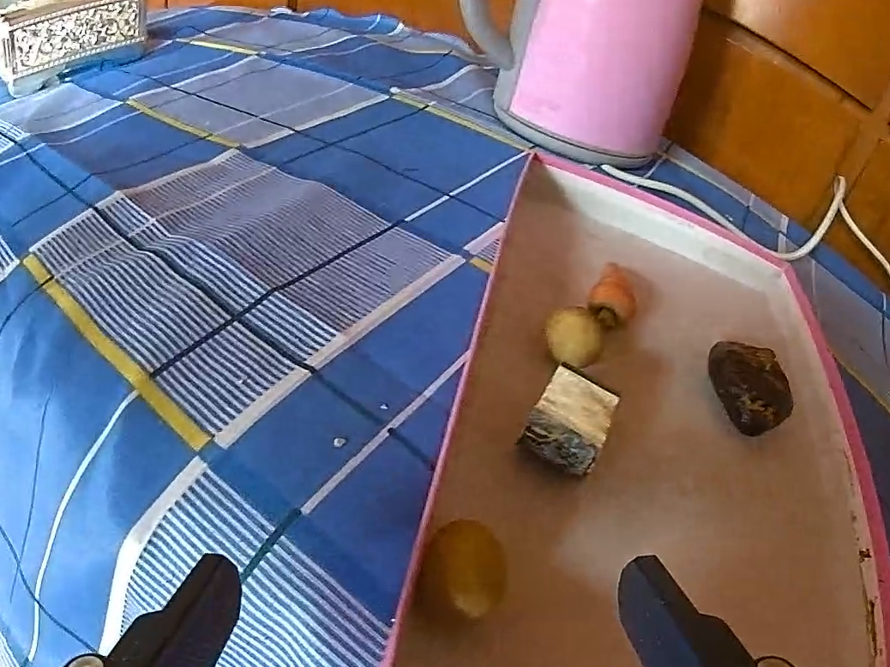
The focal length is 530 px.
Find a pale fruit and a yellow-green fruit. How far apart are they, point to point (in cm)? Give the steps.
Pale fruit: at (574, 333), depth ≈ 19.1 cm
Yellow-green fruit: at (463, 580), depth ≈ 12.2 cm
Offset in the image plane ≈ 8.4 cm
Depth offset = 19.1 - 12.2 = 6.9 cm
Total distance = sqrt(offset in the image plane^2 + depth offset^2) = sqrt(8.4^2 + 6.9^2) = 10.9 cm
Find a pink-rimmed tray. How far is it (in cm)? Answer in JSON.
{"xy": [853, 430], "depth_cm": 18.6}
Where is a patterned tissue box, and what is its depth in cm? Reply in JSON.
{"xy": [70, 34], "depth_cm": 32.9}
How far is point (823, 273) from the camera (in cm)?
36.1
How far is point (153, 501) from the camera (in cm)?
14.9
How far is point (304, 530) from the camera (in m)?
0.146
